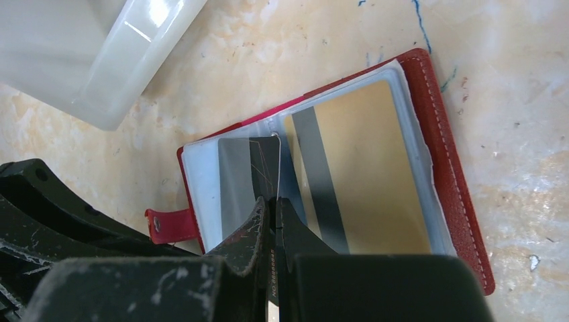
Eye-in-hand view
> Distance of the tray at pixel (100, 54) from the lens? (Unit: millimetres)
About 160 millimetres.
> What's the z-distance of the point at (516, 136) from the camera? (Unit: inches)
About 4.3 inches.
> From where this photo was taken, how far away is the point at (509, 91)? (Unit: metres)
About 0.109 metres.
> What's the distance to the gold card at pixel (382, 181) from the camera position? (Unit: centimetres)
About 12.8 centimetres.
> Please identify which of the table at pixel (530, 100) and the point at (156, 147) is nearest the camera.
The table at pixel (530, 100).
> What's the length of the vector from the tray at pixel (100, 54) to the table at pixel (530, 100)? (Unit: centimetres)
About 20.4 centimetres.
